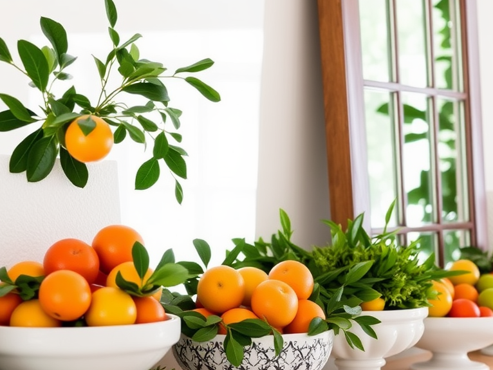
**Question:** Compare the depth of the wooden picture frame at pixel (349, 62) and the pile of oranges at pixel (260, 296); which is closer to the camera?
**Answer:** the pile of oranges

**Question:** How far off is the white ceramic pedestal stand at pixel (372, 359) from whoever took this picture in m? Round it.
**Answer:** 2.3 m

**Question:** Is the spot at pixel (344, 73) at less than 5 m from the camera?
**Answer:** yes

